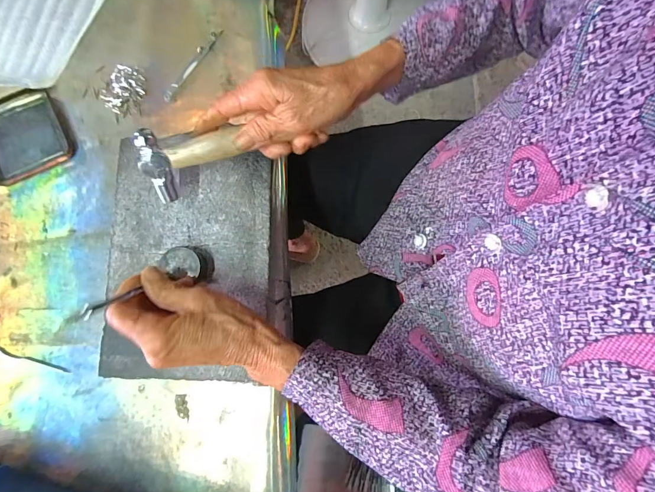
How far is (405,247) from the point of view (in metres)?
0.326

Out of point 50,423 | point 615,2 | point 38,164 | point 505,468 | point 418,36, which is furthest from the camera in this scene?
point 38,164

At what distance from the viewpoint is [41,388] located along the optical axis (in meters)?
0.360

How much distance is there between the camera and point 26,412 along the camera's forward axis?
357 millimetres

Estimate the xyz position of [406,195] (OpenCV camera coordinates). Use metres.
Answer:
(0.084, -0.055, 0.379)

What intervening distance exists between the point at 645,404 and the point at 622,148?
0.120 metres

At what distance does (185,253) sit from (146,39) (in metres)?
0.314

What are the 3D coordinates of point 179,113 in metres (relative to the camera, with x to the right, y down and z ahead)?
(-0.179, -0.159, 0.412)

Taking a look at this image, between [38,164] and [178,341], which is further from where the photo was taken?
[38,164]

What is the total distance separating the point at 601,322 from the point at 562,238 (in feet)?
0.158

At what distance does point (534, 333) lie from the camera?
0.742 feet

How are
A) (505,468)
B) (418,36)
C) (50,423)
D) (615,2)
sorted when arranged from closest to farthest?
(615,2), (505,468), (418,36), (50,423)

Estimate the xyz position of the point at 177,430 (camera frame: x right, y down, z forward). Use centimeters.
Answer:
(-15.6, 19.1, 35.5)

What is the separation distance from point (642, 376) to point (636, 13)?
0.171m

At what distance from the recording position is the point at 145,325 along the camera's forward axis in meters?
0.232

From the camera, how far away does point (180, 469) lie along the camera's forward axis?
0.348 metres

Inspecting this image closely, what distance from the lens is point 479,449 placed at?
23.5 centimetres

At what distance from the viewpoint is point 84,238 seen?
385 mm

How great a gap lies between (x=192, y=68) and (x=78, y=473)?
0.463m

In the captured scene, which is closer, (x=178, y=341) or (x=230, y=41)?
(x=178, y=341)

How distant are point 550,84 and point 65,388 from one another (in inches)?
19.78

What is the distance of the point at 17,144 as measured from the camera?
40.5cm

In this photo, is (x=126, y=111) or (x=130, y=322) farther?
(x=126, y=111)
